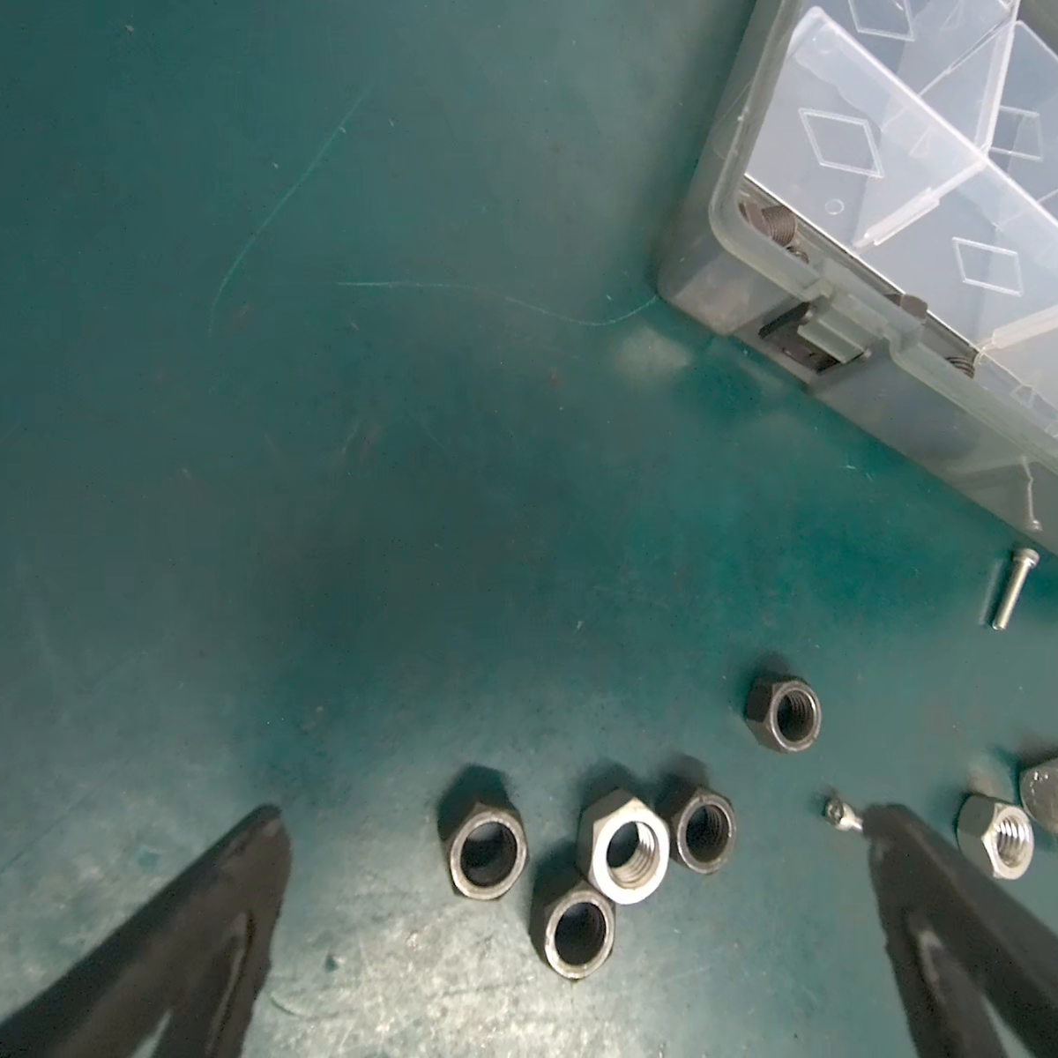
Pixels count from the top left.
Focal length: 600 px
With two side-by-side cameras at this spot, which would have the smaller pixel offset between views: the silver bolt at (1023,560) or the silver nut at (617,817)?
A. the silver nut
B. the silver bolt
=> B
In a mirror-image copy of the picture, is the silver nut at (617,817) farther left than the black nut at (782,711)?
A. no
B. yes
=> A
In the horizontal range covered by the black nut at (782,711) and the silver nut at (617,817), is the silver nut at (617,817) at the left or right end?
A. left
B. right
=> A
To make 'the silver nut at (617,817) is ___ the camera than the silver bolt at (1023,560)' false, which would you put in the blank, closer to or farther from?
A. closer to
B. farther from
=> B
